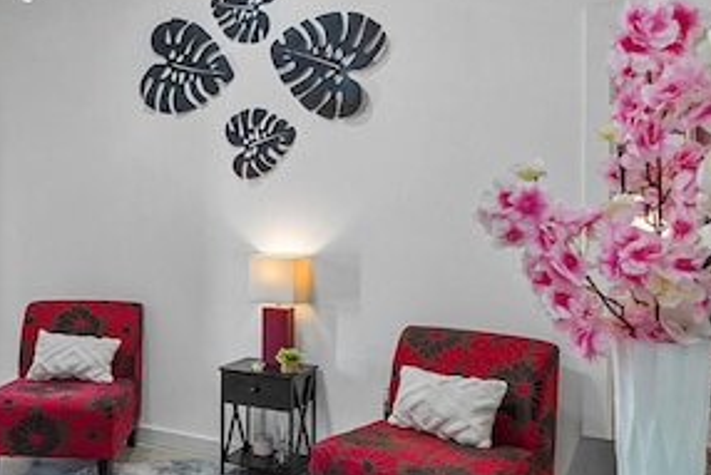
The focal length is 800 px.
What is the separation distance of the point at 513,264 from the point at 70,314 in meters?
2.38

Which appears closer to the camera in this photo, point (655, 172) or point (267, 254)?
point (655, 172)

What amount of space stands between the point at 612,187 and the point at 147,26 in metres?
3.88

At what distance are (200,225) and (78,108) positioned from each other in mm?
1115

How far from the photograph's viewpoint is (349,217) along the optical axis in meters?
3.99

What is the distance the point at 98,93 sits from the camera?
4.56 metres

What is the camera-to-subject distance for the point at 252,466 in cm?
397

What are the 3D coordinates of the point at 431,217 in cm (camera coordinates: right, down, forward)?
(33, -10, 383)

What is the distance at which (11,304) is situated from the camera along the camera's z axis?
15.9 feet

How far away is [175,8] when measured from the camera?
434cm

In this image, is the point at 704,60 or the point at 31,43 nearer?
the point at 704,60

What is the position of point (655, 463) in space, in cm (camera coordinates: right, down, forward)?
(32, 25, 98)

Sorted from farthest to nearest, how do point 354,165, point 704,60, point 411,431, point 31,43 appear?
point 31,43
point 354,165
point 411,431
point 704,60

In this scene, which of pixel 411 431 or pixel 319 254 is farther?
pixel 319 254

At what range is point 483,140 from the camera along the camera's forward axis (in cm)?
372

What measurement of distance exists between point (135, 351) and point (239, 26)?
6.07 ft

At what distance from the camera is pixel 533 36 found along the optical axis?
3.63m

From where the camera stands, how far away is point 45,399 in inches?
145

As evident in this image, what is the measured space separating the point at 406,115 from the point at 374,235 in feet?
1.92

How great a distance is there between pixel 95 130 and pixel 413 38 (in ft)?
6.47

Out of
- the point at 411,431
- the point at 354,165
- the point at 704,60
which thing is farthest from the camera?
the point at 354,165

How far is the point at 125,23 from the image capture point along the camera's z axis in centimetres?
447

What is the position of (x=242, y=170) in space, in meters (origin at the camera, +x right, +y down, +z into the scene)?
(-0.61, -0.36, 4.21)
